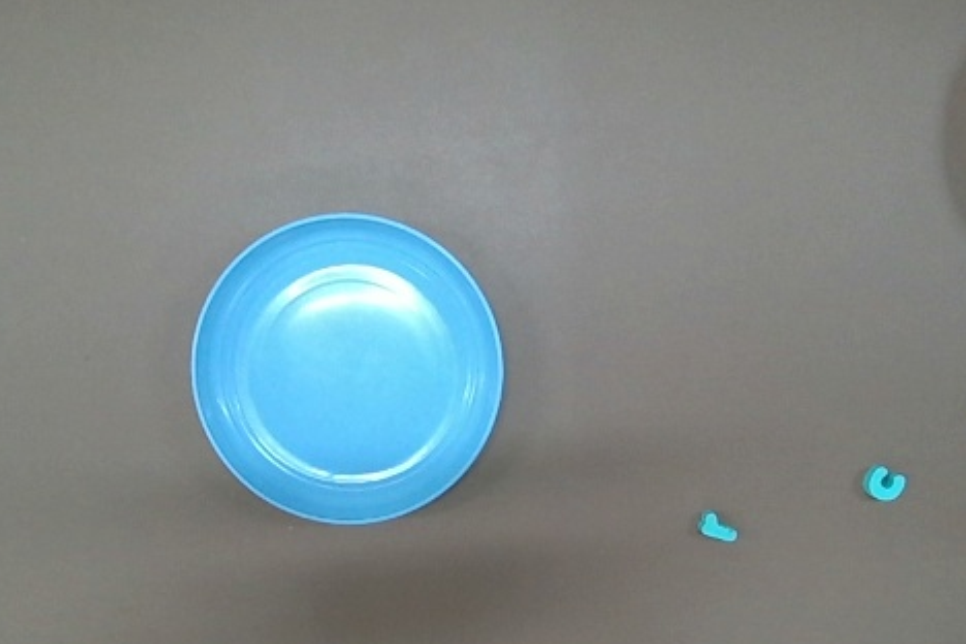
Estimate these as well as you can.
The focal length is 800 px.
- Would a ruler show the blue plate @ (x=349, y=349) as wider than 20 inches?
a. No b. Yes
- a
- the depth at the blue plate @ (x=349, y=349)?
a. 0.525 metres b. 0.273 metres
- a
